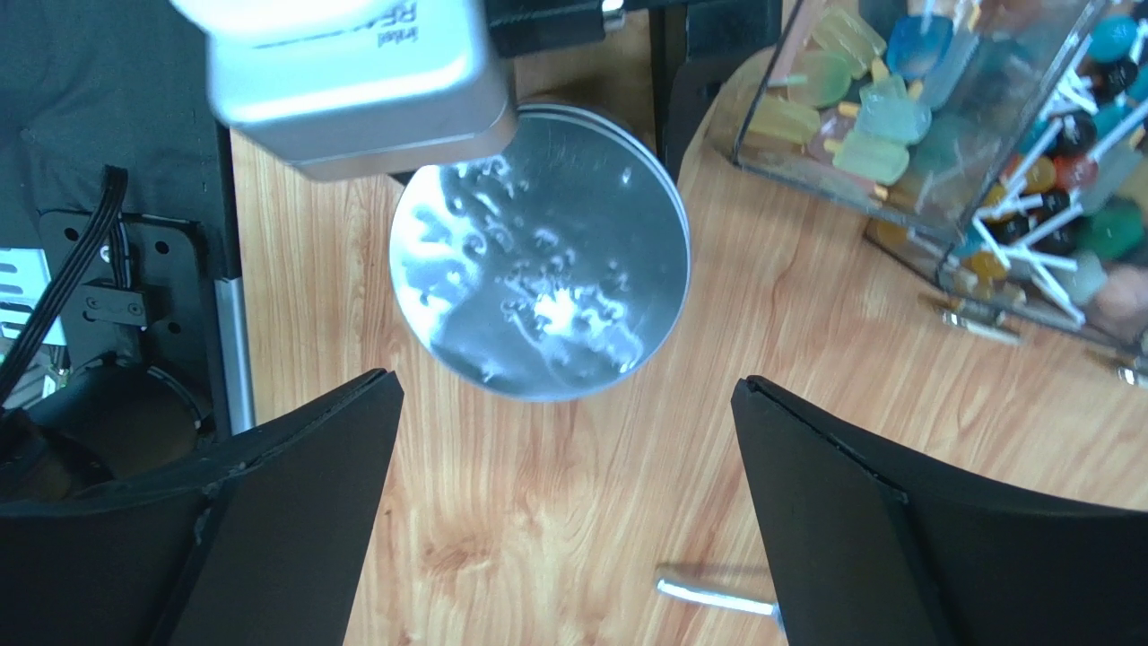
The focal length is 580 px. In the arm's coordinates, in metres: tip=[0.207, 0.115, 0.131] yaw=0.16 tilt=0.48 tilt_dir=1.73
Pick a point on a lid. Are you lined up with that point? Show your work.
Lid: at (539, 269)
Where the gripper would land: (565, 357)
Error right in the picture ≈ -0.006 m
Error up in the picture ≈ 0.024 m
Picture right, in the arm's axes = (cos(yaw), sin(yaw)) = (cos(0.16), sin(0.16)) = (0.987, 0.159)
Picture up, in the arm's axes = (-sin(yaw), cos(yaw)) = (-0.159, 0.987)
Move = error right × picture right + error up × picture up = -0.006 × (0.987, 0.159) + 0.024 × (-0.159, 0.987) = (-0.010, 0.023) m
Target = tip + move = (0.207, 0.115) + (-0.010, 0.023) = (0.197, 0.138) m
Distance to move = √((-0.010)² + 0.023²) = 0.025 m
Lined up (within 0.02 m)? 0.025 ≥ 0.02, so no
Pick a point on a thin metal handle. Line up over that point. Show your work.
Thin metal handle: at (714, 595)
Where the gripper would land: (565, 357)
Error right in the picture ≈ 0.084 m
Error up in the picture ≈ -0.209 m
Picture right, in the arm's axes = (cos(yaw), sin(yaw)) = (cos(0.16), sin(0.16)) = (0.987, 0.159)
Picture up, in the arm's axes = (-sin(yaw), cos(yaw)) = (-0.159, 0.987)
Move = error right × picture right + error up × picture up = 0.084 × (0.987, 0.159) + (-0.209) × (-0.159, 0.987) = (0.116, -0.193) m
Target = tip + move = (0.207, 0.115) + (0.116, -0.193) = (0.323, -0.078) m
Distance to move = √(0.116² + (-0.193)²) = 0.225 m
Lined up to begin with (within 0.02 m)? 0.225 ≥ 0.02, so no
